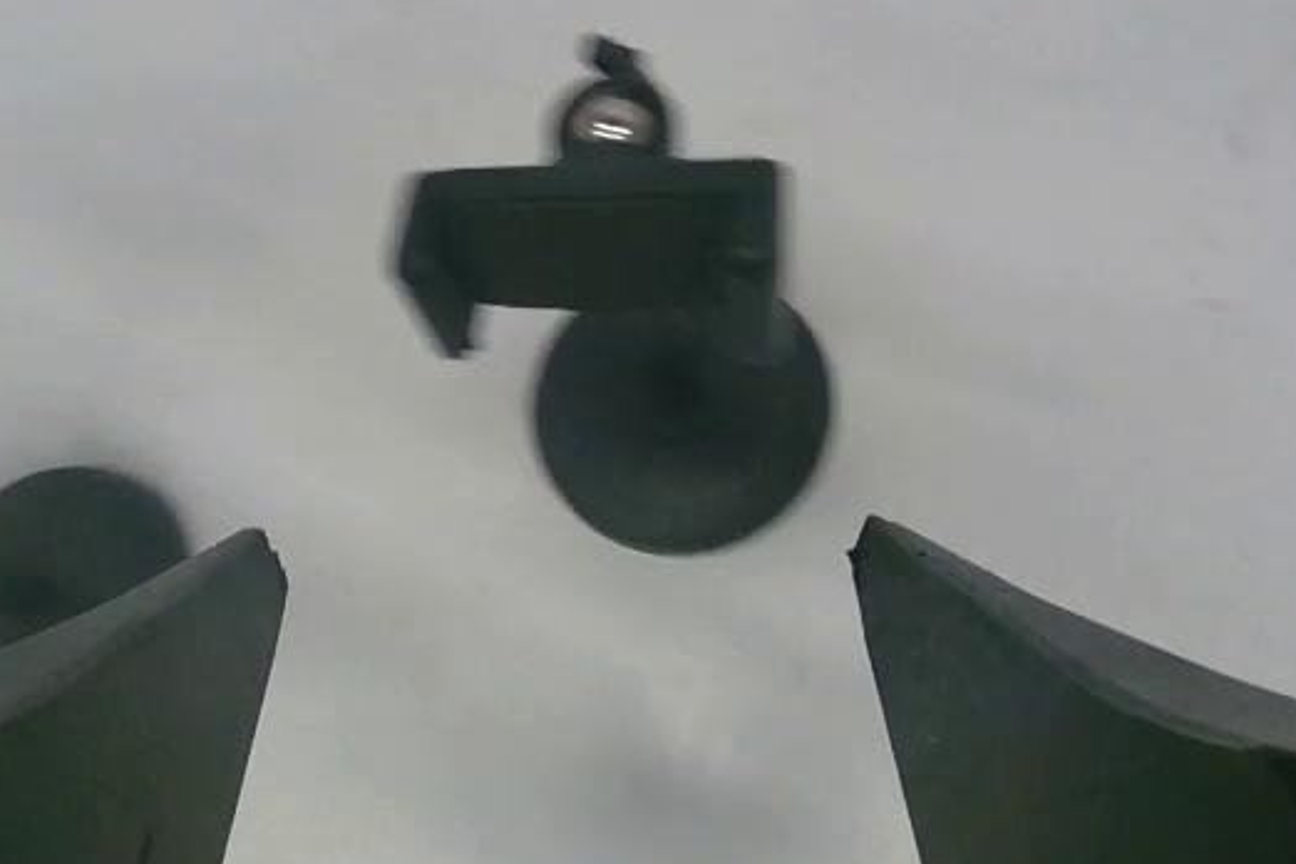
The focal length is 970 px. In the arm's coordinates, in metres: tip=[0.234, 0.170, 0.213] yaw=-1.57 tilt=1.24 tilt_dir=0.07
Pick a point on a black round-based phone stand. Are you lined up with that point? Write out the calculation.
Black round-based phone stand: pixel (676, 453)
Going straight down, the gripper lands at: (684, 679)
Gap right in the image ≈ 0.002 m
Gap up in the image ≈ 0.076 m
Image right, in the arm's axes = (cos(yaw), sin(yaw)) = (cos(-1.57), sin(-1.57)) = (0.001, -1.000)
Image up, in the arm's axes = (-sin(yaw), cos(yaw)) = (1.000, 0.001)
Move = gap right * image right + gap up * image up = 0.002 * (0.001, -1.000) + 0.076 * (1.000, 0.001) = (0.076, -0.002) m
New position = tip + move = (0.234, 0.170) + (0.076, -0.002) = (0.310, 0.168) m
Length of the move = sqrt(0.076^2 + (-0.002)^2) = 0.076 m
Lined up (within 0.02 m)? 0.076 >= 0.02, so no
